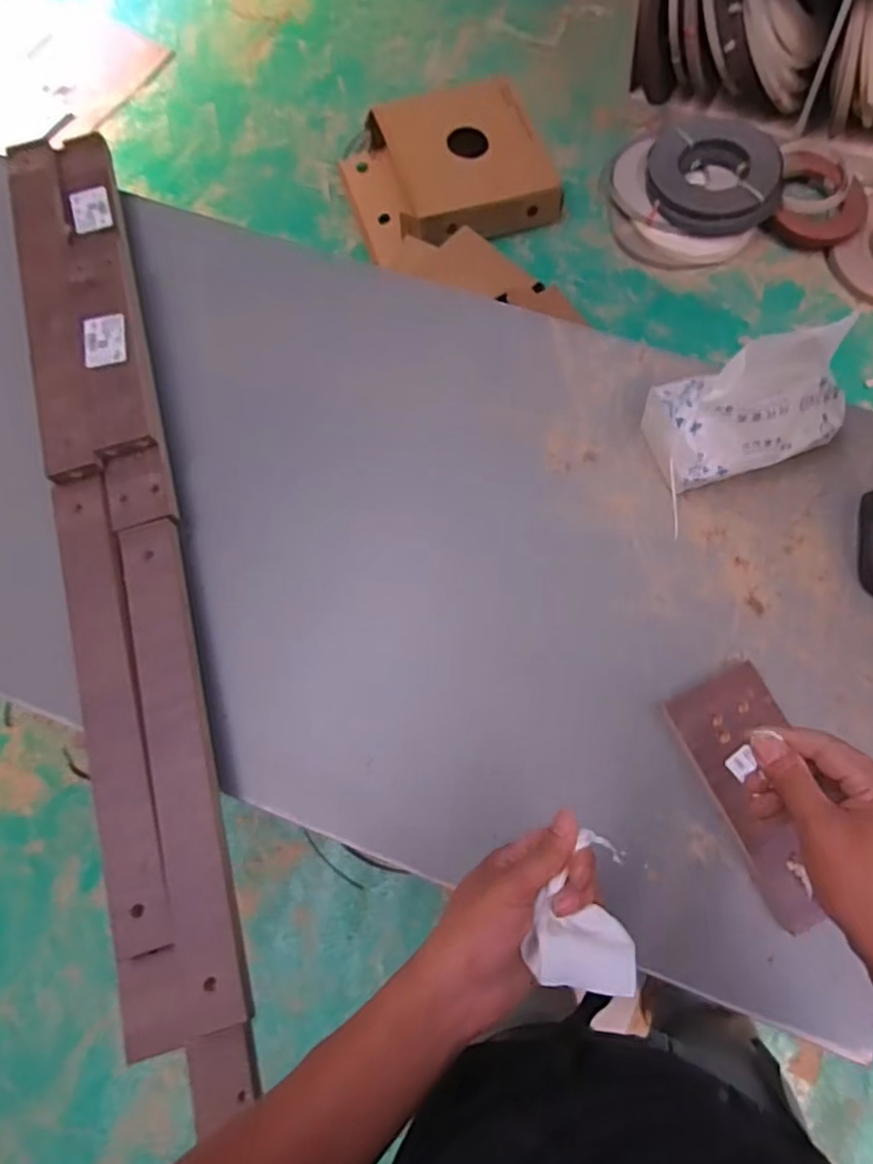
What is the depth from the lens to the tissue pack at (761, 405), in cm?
62.7
